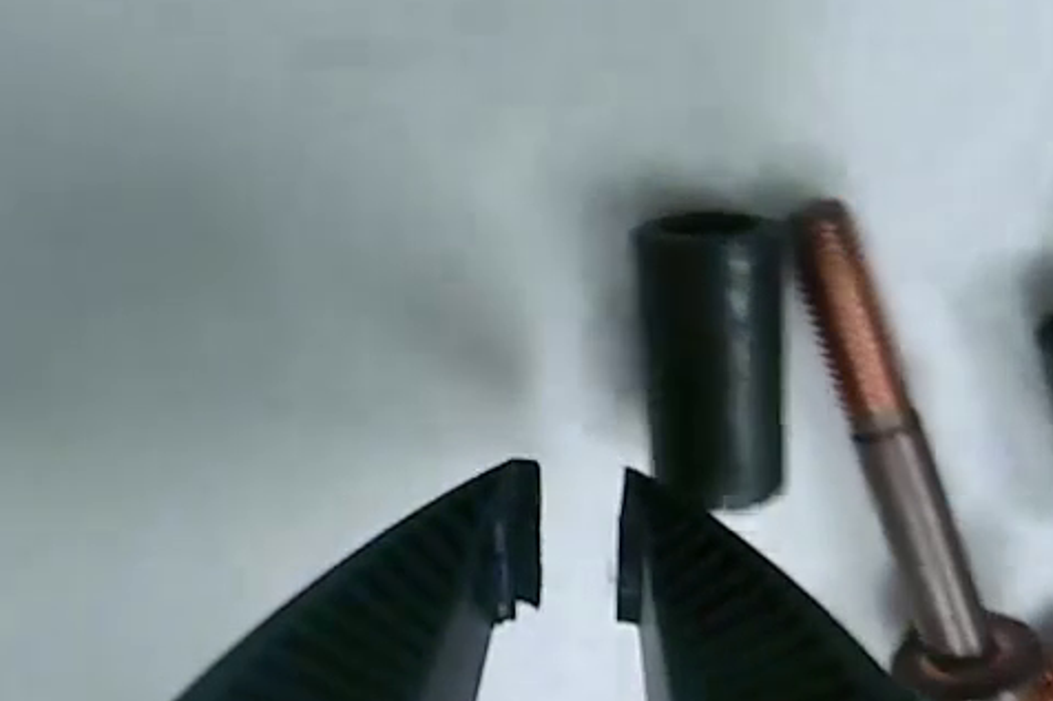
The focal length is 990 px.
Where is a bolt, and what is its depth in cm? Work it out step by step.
Location: (967, 653)
Endpoints: (801, 279), (984, 699)
Size in pixels = √((984 − 801)² + (699 − 279)²) = 458 px
Actual size ≈ 6.3 cm
Depth = focal length × actual size / size in pixels = 990 × 6.3 / 458 = 13.6 cm
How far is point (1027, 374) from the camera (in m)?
0.135
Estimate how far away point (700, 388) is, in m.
0.126
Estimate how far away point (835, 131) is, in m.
0.123
